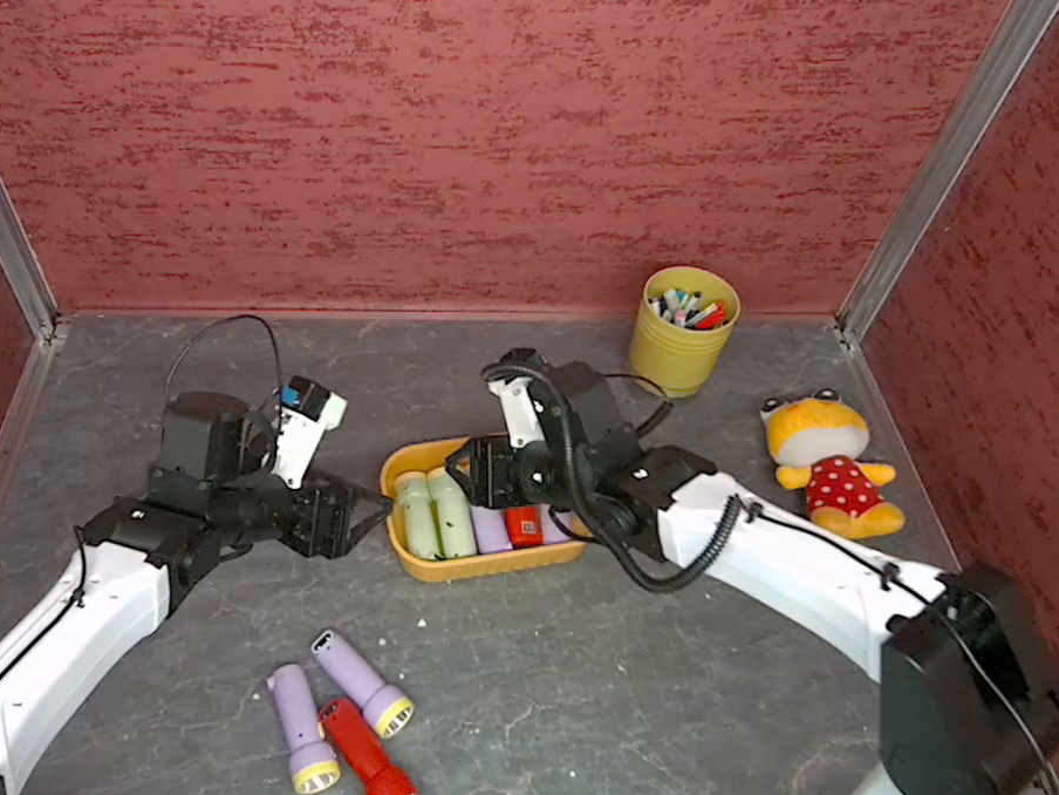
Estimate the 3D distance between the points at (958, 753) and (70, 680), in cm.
49.7
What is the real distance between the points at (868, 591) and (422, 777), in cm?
49.7
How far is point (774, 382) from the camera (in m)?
1.16
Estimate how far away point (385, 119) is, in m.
1.01
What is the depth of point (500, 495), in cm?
77.7
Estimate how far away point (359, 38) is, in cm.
93.5
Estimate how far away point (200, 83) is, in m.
0.98
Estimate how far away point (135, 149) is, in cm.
105.2
